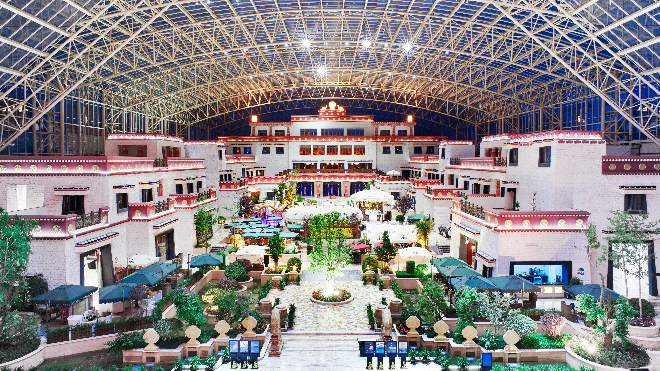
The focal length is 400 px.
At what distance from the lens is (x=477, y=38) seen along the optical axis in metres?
35.5

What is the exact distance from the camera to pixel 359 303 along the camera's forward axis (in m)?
20.5

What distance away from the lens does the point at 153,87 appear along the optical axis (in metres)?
46.1

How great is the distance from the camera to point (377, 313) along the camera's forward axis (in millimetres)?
18016

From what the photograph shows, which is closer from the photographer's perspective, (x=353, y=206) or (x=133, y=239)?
(x=133, y=239)

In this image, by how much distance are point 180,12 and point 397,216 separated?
85.1 ft

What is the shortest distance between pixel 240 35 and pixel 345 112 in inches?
1097

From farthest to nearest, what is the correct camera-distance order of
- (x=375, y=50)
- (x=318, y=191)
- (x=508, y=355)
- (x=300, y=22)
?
(x=318, y=191)
(x=375, y=50)
(x=300, y=22)
(x=508, y=355)

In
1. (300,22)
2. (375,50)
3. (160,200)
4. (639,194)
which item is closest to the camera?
(639,194)

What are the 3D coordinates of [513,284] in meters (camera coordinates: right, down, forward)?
(8.31, 4.46, 17.91)

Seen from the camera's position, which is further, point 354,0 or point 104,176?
point 354,0

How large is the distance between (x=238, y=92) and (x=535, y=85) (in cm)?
3913

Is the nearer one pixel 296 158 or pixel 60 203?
pixel 60 203

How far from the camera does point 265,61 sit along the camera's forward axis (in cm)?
4434

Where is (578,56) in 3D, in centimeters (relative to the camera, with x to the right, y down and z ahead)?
(2052, -1064, 3266)

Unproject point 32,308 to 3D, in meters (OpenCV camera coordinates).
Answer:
(-13.70, 5.68, 18.19)

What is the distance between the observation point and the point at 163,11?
27047mm

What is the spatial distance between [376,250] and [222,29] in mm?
23387

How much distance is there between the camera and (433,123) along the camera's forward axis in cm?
7381

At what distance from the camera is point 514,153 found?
28.1m

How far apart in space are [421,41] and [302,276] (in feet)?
86.6

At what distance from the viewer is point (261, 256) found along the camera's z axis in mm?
27938

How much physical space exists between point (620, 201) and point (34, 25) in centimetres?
3691
